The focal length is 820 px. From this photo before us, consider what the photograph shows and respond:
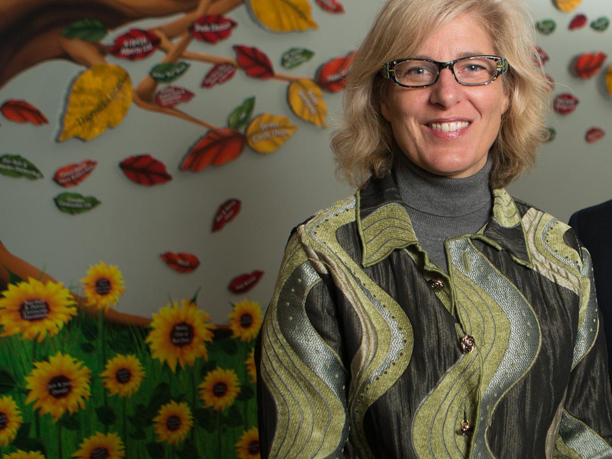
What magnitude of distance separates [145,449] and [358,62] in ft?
4.78

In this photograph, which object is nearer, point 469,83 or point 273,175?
point 469,83

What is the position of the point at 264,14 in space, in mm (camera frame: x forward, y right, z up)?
(2350, -107, 596)

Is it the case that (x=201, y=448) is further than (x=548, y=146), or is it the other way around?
(x=548, y=146)

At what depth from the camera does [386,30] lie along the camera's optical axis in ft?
3.73

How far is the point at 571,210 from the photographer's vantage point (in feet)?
10.2

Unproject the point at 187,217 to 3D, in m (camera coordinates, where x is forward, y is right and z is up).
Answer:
(2.32, -0.31, 0.03)

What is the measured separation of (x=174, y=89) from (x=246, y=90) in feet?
0.66

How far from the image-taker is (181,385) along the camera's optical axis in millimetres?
2339

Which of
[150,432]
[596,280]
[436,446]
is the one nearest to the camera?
[436,446]

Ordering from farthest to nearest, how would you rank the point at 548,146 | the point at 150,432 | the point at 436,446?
the point at 548,146, the point at 150,432, the point at 436,446

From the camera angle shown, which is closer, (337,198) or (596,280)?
(596,280)

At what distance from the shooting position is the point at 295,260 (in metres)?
1.11

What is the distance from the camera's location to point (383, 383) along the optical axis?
104 centimetres

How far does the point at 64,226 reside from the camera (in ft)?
7.11

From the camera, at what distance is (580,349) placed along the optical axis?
45.3 inches

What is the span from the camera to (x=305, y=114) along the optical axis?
245 centimetres

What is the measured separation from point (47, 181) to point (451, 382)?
1.39 m

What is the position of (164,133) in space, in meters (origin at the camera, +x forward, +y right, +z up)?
(2.26, -0.36, 0.25)

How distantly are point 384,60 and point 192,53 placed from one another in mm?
1224

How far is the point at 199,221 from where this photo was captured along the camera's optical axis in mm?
2338

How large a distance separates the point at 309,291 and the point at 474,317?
221mm

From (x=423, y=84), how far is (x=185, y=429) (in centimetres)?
152
